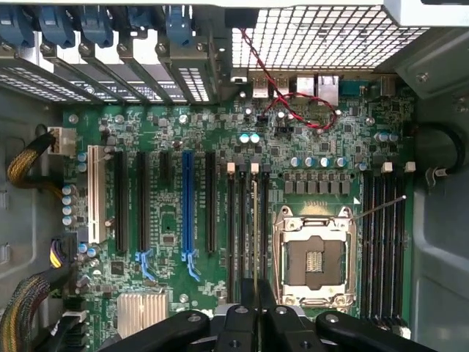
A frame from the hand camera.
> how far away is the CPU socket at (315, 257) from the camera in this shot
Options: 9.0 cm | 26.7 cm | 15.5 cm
26.7 cm
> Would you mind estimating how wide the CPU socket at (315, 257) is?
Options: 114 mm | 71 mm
71 mm
